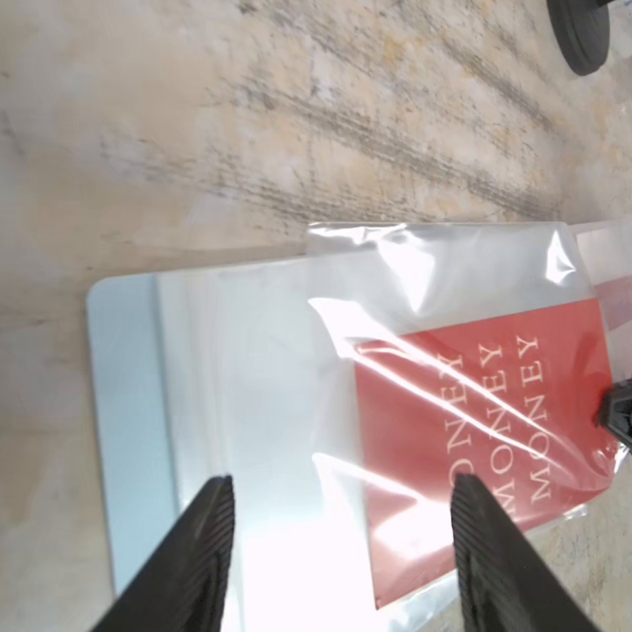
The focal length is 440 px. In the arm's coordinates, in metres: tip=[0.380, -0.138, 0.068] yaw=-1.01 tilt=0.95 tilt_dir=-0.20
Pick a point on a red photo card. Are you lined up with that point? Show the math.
Red photo card: pixel (477, 398)
Where the gripper would land, going straight down: (223, 454)
Error right in the picture ≈ 0.098 m
Error up in the picture ≈ 0.008 m
Picture right, in the arm's axes = (cos(yaw), sin(yaw)) = (cos(-1.01), sin(-1.01)) = (0.532, -0.847)
Picture up, in the arm's axes = (-sin(yaw), cos(yaw)) = (0.847, 0.532)
Move = error right · picture right + error up · picture up = 0.098 · (0.532, -0.847) + 0.008 · (0.847, 0.532) = (0.059, -0.079) m
Goal = tip + move = (0.380, -0.138) + (0.059, -0.079) = (0.439, -0.217) m
Length of the move = √(0.059² + (-0.079)²) = 0.099 m
Lined up (within 0.02 m)? 0.099 ≥ 0.02, so no
